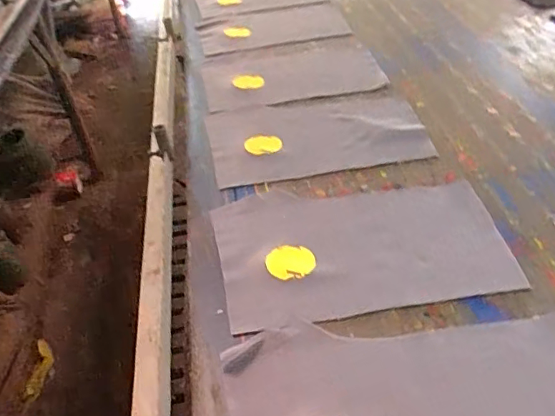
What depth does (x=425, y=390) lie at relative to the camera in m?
0.481

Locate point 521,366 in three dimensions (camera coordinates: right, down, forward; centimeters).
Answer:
(24.2, 15.7, 49.4)

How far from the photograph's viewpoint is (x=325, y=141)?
0.832m

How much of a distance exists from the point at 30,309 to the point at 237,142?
1.210 m

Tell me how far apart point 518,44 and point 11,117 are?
7.315 ft

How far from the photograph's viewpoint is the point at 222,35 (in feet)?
4.092

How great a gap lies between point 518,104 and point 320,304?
556 mm

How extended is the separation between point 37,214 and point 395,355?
5.955ft

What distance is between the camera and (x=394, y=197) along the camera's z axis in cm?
70.2

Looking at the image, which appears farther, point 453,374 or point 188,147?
point 188,147

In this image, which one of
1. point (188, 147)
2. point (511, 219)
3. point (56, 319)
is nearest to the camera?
point (511, 219)

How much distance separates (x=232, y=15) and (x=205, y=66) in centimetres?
32.0

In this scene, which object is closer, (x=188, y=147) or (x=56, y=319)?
(x=188, y=147)

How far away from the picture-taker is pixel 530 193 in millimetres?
695

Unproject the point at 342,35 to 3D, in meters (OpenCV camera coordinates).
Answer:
(0.149, -0.397, 1.149)

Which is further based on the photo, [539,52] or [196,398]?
[539,52]

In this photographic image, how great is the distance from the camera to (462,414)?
46.0 centimetres

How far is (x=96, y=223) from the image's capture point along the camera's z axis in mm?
2089

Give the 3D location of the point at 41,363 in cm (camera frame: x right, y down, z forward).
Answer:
(-73.5, 48.5, 156.7)

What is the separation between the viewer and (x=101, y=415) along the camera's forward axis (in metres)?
1.510

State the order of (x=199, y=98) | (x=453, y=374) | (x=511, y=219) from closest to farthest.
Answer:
(x=453, y=374) < (x=511, y=219) < (x=199, y=98)

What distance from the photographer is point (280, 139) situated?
84.0 centimetres

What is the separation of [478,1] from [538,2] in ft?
0.498
